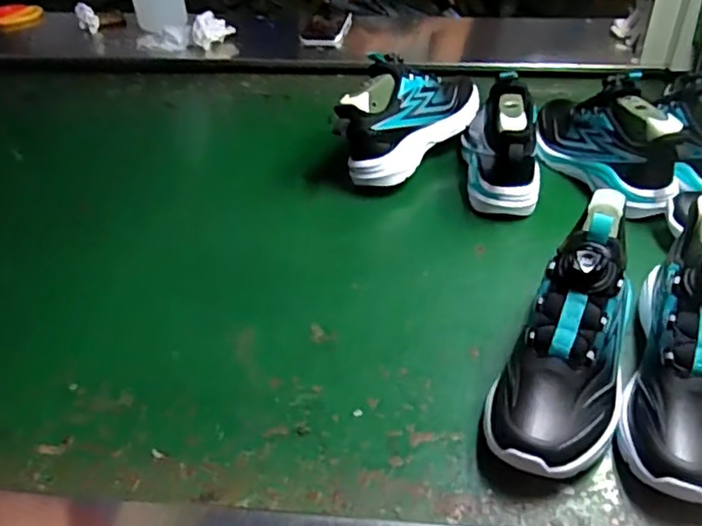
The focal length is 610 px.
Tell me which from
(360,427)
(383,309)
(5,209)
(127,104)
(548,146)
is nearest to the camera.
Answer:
(360,427)

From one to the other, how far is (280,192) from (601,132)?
39.4 centimetres

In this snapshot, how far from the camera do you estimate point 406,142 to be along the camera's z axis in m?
0.75

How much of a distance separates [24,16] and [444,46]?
0.82 meters

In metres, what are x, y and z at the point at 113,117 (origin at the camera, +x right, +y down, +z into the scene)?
(-0.416, -0.256, 1.096)

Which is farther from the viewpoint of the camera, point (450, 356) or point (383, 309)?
point (383, 309)

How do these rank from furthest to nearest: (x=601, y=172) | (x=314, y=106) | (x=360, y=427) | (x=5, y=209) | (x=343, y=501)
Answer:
(x=5, y=209), (x=314, y=106), (x=601, y=172), (x=360, y=427), (x=343, y=501)

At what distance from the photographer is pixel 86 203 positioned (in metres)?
1.23

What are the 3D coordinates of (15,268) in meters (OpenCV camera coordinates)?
(-0.700, 0.011, 1.315)

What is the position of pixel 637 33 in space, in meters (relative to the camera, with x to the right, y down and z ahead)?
(0.460, -0.369, 0.967)

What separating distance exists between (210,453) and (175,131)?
2.349 ft

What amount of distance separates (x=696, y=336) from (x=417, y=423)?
0.745ft

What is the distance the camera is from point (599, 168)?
70.2 centimetres

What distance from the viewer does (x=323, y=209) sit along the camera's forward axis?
755 millimetres

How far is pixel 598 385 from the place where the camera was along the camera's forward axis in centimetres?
46.7

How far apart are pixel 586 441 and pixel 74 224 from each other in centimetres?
112.9

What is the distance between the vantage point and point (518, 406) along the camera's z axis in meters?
0.46

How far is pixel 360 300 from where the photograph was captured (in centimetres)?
63.4

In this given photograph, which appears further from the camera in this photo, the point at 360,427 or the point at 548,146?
the point at 548,146

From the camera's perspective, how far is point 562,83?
0.94 meters

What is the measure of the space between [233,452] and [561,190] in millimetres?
506

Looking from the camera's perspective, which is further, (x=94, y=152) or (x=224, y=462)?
(x=94, y=152)

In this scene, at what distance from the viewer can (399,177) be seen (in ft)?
2.48
